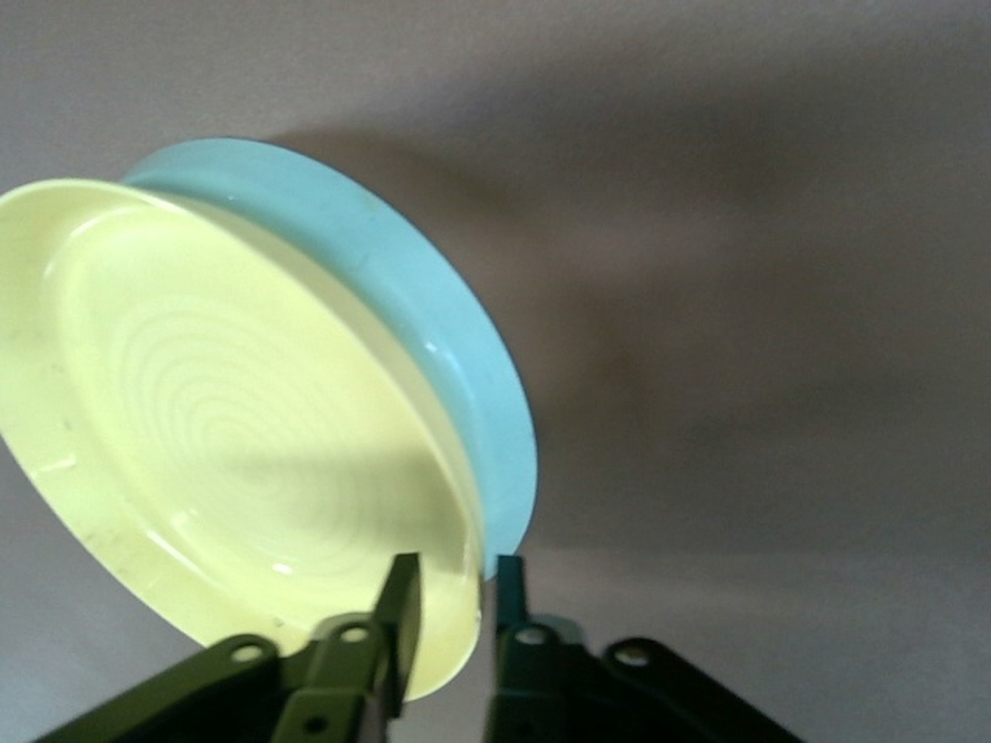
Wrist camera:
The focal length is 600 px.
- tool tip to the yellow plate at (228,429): 8.2cm
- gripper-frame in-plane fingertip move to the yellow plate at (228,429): left by 6.8cm, up by 4.2cm
